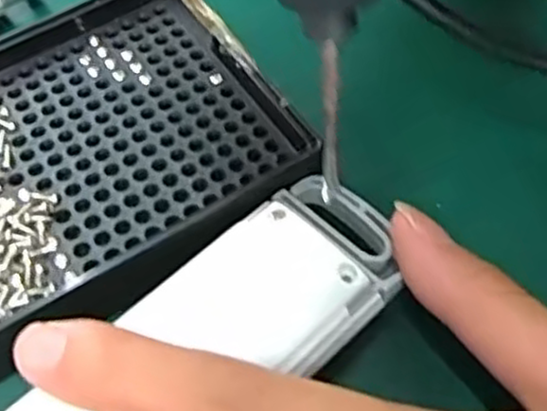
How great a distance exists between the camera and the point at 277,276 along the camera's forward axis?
0.179 metres

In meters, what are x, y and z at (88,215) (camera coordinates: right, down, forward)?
(-0.050, 0.003, 0.197)

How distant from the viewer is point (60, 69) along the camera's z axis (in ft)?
0.737

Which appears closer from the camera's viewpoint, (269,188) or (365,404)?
(365,404)

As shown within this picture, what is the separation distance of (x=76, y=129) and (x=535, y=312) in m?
0.131

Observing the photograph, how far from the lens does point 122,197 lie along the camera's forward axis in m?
0.200

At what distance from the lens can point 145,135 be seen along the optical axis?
0.695 feet

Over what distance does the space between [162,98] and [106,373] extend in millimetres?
97

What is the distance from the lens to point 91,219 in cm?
19.7

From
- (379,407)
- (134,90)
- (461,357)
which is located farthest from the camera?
(134,90)

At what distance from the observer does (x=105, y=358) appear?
148 millimetres

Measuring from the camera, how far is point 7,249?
0.623ft

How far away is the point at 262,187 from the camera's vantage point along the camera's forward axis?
0.653 ft

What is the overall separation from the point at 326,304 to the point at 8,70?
0.126 m

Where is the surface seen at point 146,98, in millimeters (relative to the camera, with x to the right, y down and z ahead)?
(-39, -32, 219)

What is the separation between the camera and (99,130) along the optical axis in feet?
0.696

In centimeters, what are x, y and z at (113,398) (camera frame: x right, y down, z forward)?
(-3.2, 3.8, 14.6)

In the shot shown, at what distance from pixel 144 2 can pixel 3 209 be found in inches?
3.42

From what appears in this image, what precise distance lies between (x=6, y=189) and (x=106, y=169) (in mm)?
28

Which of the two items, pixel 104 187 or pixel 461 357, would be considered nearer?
pixel 461 357

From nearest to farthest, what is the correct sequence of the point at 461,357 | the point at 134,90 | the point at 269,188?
the point at 461,357
the point at 269,188
the point at 134,90

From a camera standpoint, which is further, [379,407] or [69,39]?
[69,39]

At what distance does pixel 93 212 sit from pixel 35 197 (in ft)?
0.055
